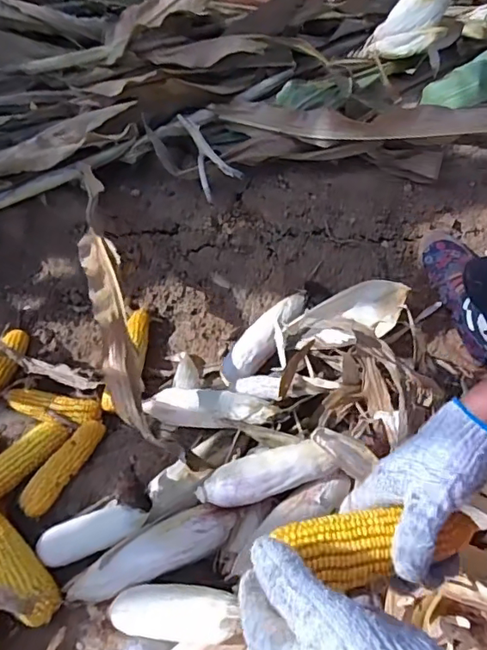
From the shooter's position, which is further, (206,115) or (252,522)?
(206,115)

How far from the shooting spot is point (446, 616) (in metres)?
0.601

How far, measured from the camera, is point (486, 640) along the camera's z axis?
0.588 metres

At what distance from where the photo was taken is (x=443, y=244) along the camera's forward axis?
0.858 metres

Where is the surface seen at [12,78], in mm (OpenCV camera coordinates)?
(-450, -486, 1029)

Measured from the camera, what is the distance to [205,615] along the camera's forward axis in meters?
0.632

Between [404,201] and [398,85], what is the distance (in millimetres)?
282

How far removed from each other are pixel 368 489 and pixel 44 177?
2.718 feet

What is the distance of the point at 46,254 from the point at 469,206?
80.4cm

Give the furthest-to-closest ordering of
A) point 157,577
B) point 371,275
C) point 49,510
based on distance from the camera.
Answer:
1. point 371,275
2. point 49,510
3. point 157,577

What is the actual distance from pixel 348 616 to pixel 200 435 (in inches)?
21.42

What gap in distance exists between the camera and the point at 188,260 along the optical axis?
100.1 cm

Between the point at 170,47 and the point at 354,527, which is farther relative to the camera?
the point at 170,47

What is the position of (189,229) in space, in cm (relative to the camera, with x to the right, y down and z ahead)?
(-9.9, -18.4, 99.6)

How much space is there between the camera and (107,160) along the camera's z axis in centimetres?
99.1

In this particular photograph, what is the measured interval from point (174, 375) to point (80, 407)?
0.499 ft

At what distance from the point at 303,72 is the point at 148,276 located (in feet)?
1.672

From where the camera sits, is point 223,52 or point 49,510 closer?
point 49,510

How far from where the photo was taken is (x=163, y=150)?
3.221 ft

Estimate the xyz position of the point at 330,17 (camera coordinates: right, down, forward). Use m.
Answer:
(0.175, -0.615, 0.989)

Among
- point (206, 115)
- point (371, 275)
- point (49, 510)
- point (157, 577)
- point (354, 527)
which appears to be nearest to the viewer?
point (354, 527)

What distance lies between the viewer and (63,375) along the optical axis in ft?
2.830

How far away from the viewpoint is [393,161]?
0.927 metres
